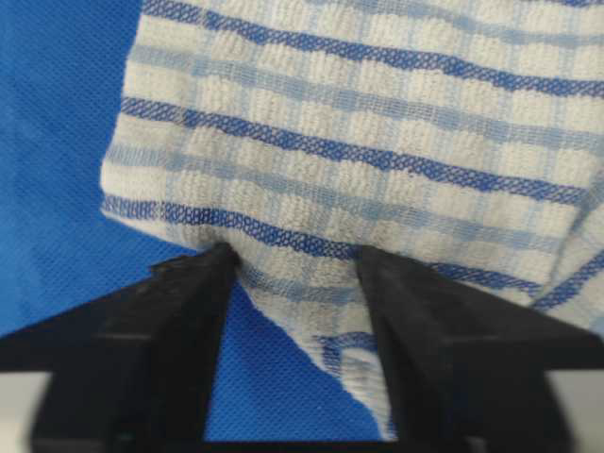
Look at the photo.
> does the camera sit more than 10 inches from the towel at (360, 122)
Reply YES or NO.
NO
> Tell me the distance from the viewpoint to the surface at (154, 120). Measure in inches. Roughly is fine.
6 inches
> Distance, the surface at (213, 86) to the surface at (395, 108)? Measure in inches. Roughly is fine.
2 inches
